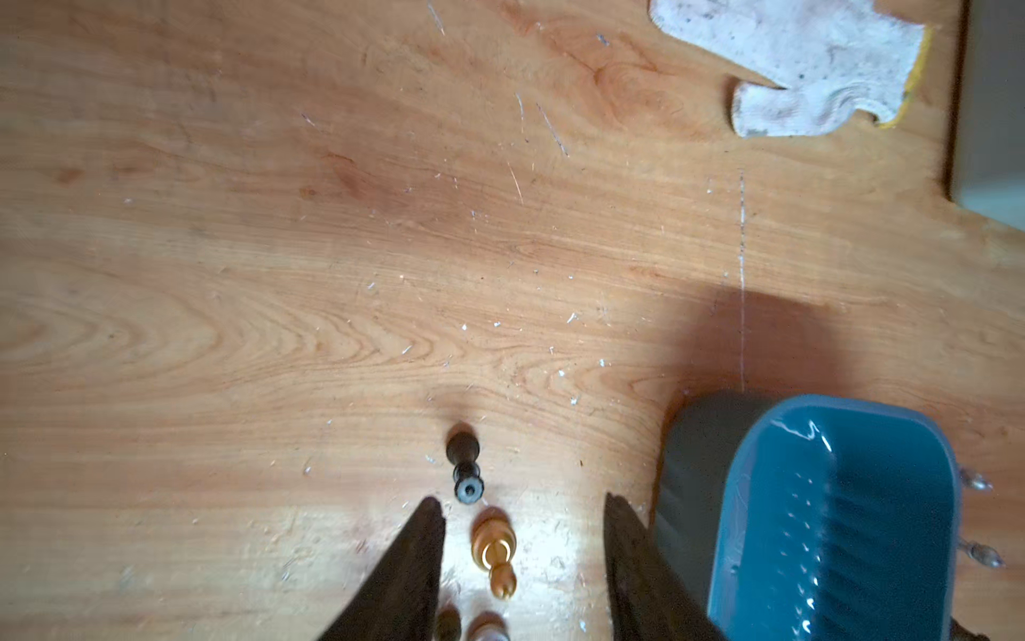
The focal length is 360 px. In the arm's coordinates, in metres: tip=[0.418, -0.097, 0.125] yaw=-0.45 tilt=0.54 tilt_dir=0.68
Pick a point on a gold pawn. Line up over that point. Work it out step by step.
Gold pawn: at (493, 553)
Where the gripper would land: (469, 408)
Gap right in the image ≈ 0.010 m
Gap up in the image ≈ -0.069 m
Image right, in the arm's axes = (cos(yaw), sin(yaw)) = (cos(-0.45), sin(-0.45)) = (0.900, -0.435)
Image up, in the arm's axes = (-sin(yaw), cos(yaw)) = (0.435, 0.900)
Move = gap right × image right + gap up × image up = 0.010 × (0.900, -0.435) + (-0.069) × (0.435, 0.900) = (-0.021, -0.066) m
New position = tip + move = (0.418, -0.097) + (-0.021, -0.066) = (0.397, -0.163) m
Distance to move = √((-0.021)² + (-0.066)²) = 0.069 m
Lined up before the move (within 0.02 m)? 0.069 ≥ 0.02, so no
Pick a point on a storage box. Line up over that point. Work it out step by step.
Storage box: at (820, 516)
Where the gripper would land: (469, 408)
Gap right in the image ≈ 0.250 m
Gap up in the image ≈ -0.088 m
Image right, in the arm's axes = (cos(yaw), sin(yaw)) = (cos(-0.45), sin(-0.45)) = (0.900, -0.435)
Image up, in the arm's axes = (-sin(yaw), cos(yaw)) = (0.435, 0.900)
Move = gap right × image right + gap up × image up = 0.250 × (0.900, -0.435) + (-0.088) × (0.435, 0.900) = (0.187, -0.188) m
New position = tip + move = (0.418, -0.097) + (0.187, -0.188) = (0.605, -0.285) m
Distance to move = √(0.187² + (-0.188)²) = 0.265 m
Lined up before the move (within 0.02 m)? 0.265 ≥ 0.02, so no
